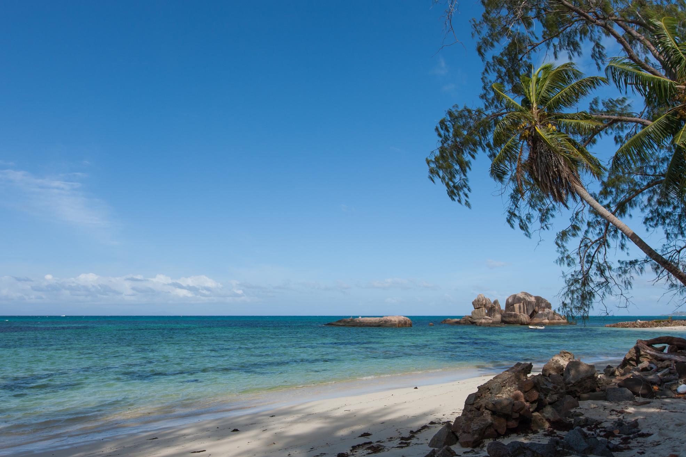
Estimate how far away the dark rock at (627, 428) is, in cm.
554.7
